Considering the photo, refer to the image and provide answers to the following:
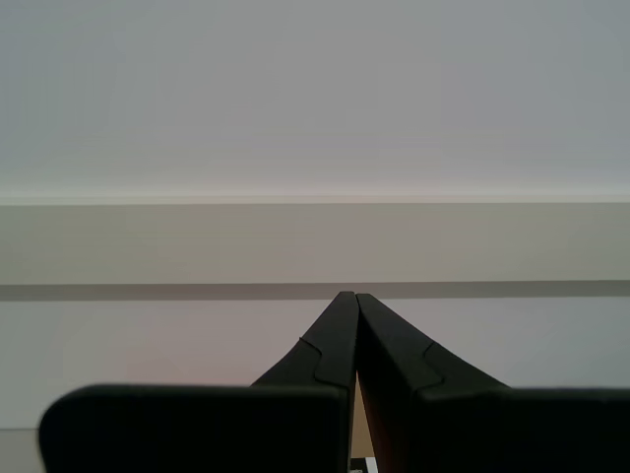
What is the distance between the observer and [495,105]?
18.6cm

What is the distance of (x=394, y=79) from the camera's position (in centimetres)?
18.6

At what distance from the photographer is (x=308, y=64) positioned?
0.189 metres

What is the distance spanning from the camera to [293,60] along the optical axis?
189 millimetres

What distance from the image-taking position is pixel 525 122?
18.6cm

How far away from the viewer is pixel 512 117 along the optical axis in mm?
186

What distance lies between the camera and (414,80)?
18.5 cm

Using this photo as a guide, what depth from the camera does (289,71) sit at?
0.190m

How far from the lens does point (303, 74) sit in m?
0.190
